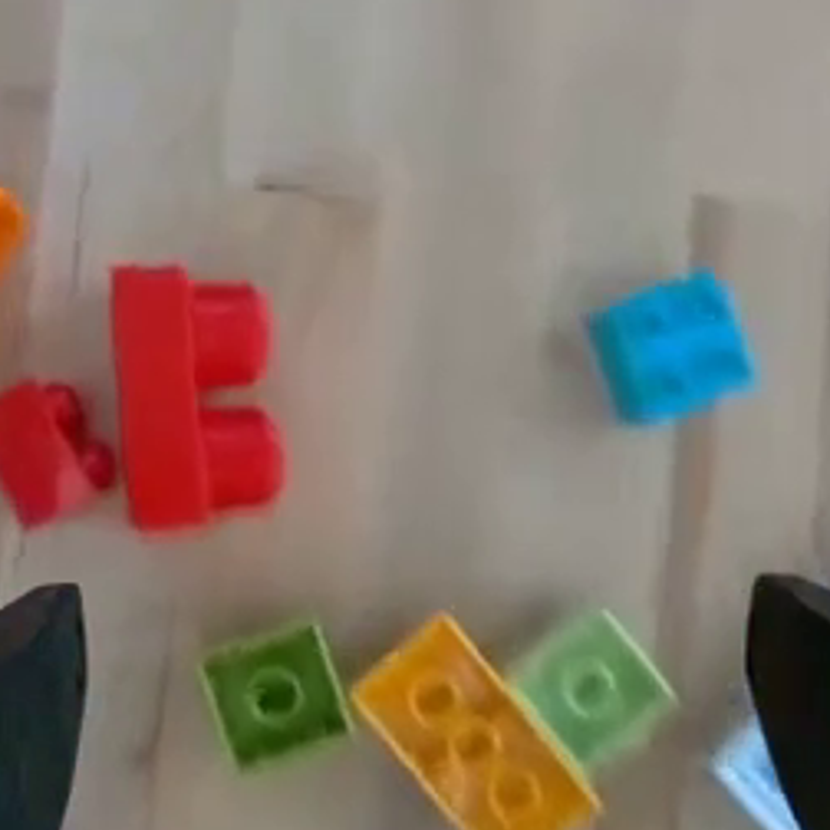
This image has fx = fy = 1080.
- Moving the blue block at <670, 350> horizontally to reach the red block at <189, 327>: right or left?
(A) right (B) left
- B
- Is the blue block at <670, 350> narrow enough to be grasped by fingers that can open only to 8.3 cm?
(A) Yes (B) No
- A
